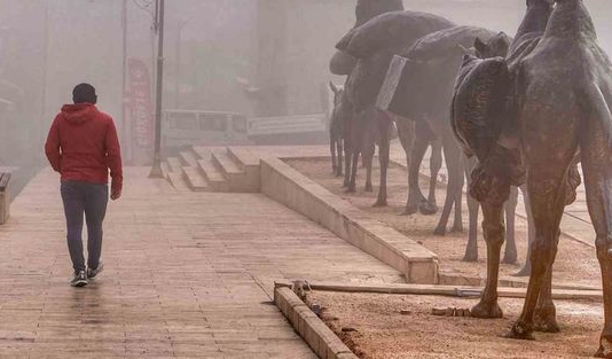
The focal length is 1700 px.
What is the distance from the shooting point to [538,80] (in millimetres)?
11477

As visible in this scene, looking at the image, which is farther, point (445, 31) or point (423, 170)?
point (423, 170)

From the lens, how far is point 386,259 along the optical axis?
18021 millimetres

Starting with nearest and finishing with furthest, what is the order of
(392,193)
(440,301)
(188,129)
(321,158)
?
(440,301) < (392,193) < (321,158) < (188,129)

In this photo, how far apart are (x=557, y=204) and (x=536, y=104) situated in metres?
0.69

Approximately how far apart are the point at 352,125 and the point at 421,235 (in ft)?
24.4

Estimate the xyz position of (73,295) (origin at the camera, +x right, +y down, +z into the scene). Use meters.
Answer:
(-2.03, 1.01, 14.89)

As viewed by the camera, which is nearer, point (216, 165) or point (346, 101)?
point (346, 101)

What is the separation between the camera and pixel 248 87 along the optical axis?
6930 centimetres

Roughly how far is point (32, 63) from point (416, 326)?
6359cm

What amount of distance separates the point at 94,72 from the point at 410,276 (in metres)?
58.9

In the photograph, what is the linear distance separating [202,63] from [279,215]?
48.3 metres

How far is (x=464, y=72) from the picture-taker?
1253 cm

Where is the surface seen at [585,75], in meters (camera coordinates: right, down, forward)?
(1.86, -0.70, 11.35)

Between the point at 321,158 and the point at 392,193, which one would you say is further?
the point at 321,158

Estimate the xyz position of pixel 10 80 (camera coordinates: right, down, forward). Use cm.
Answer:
(-1272, -425, 7324)

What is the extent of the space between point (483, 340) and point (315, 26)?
182 ft

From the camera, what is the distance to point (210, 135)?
64356 millimetres

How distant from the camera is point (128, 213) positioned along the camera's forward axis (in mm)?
25908

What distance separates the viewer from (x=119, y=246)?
20.1 meters

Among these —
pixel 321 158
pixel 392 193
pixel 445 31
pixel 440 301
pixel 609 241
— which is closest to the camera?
pixel 609 241

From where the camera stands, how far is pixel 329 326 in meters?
12.1

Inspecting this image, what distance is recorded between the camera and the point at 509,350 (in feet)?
36.2
